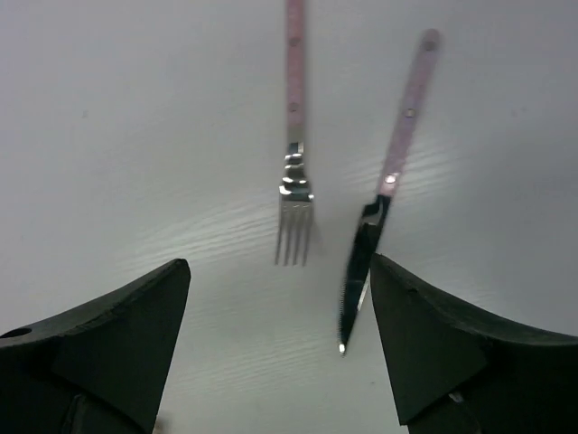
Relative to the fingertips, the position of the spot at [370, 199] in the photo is higher.
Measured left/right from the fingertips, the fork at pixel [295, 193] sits 0.009 metres to the right.
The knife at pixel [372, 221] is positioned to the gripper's right.
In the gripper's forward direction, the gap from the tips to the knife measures 0.079 metres.
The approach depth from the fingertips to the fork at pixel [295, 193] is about 0.102 metres.
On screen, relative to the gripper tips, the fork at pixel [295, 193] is higher.
